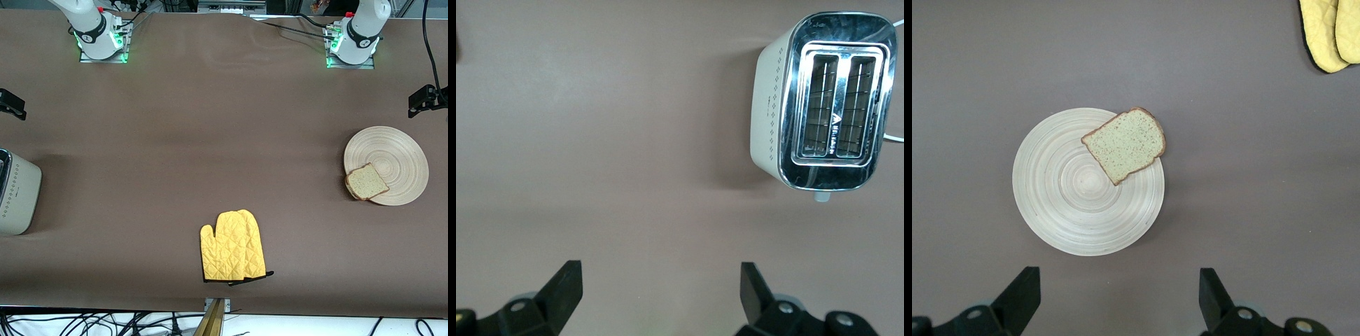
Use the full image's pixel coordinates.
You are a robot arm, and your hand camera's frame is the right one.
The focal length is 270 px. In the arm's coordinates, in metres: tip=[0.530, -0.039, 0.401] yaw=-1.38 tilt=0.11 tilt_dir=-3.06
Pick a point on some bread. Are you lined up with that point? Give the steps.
Bread: pixel (1125, 145)
Going straight down, the gripper lands at: (1135, 166)
Gap right in the image ~ -0.016 m
Gap up in the image ~ 0.042 m
Image right, in the arm's axes = (cos(yaw), sin(yaw)) = (cos(-1.38), sin(-1.38)) = (0.190, -0.982)
Image up, in the arm's axes = (-sin(yaw), cos(yaw)) = (0.982, 0.190)
Move = gap right * image right + gap up * image up = -0.016 * (0.190, -0.982) + 0.042 * (0.982, 0.190) = (0.038, 0.024) m
Goal = tip + move = (0.530, -0.039) + (0.038, 0.024) = (0.568, -0.015) m
Distance to move = sqrt(0.038**2 + 0.024**2) = 0.045 m
Lined up (within 0.02 m)? 0.045 >= 0.02, so no
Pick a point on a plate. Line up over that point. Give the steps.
Plate: pixel (1067, 203)
Going straight down, the gripper lands at: (1135, 166)
Gap right in the image ~ -0.146 m
Gap up in the image ~ -0.082 m
Image right, in the arm's axes = (cos(yaw), sin(yaw)) = (cos(-1.38), sin(-1.38)) = (0.190, -0.982)
Image up, in the arm's axes = (-sin(yaw), cos(yaw)) = (0.982, 0.190)
Move = gap right * image right + gap up * image up = -0.146 * (0.190, -0.982) + (-0.082) * (0.982, 0.190) = (-0.108, 0.128) m
Goal = tip + move = (0.530, -0.039) + (-0.108, 0.128) = (0.422, 0.089) m
Distance to move = sqrt((-0.108)**2 + 0.128**2) = 0.167 m
Lined up already (within 0.02 m)? 0.167 >= 0.02, so no
